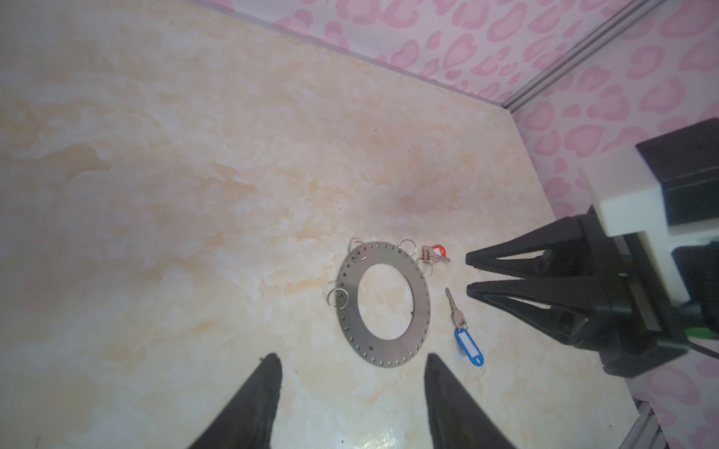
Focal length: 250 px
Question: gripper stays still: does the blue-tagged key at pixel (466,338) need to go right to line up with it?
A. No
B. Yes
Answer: A.

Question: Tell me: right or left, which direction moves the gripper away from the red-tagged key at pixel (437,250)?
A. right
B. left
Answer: B.

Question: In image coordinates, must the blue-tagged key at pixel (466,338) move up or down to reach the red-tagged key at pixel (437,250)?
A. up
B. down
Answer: A.

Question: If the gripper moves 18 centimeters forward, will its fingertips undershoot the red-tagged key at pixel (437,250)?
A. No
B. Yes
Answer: B.

